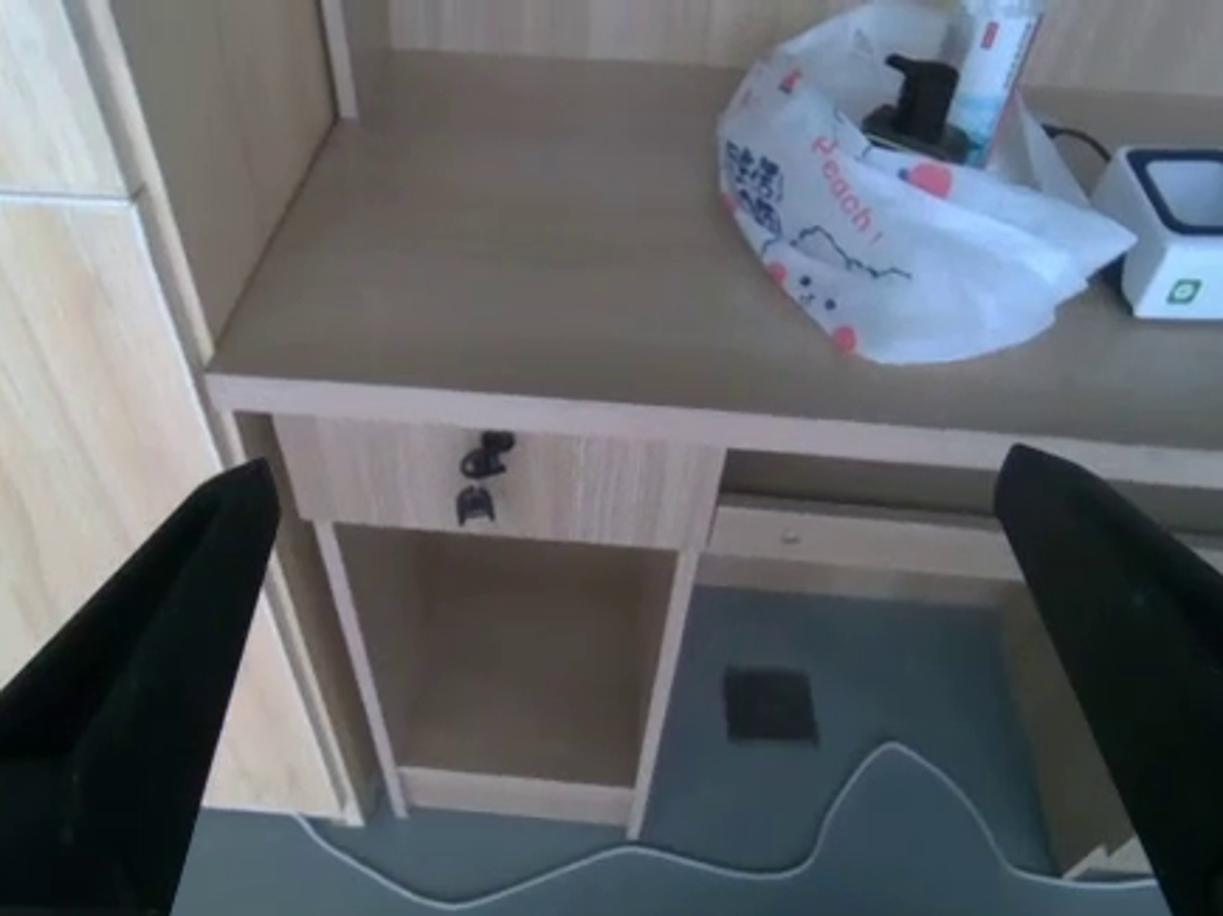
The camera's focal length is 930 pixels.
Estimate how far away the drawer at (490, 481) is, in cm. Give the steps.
True span ≈ 26.4 cm
Opposite edges: (288, 466), (715, 499)
Span in the image = √((715 - 288)² + (499 - 466)²) = 428 px
Distance from the camera = focal length · true span / span in the image = 930 · 26.4 / 428 = 57.4 cm
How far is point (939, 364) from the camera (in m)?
0.529
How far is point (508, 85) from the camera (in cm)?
71.9
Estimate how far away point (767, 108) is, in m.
0.565
